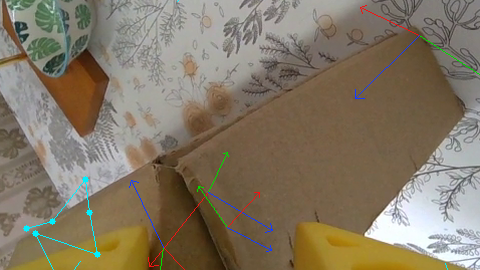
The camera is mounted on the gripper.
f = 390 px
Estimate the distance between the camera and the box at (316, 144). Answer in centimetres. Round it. 13
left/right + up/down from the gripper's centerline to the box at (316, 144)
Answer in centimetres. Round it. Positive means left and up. -3, +0
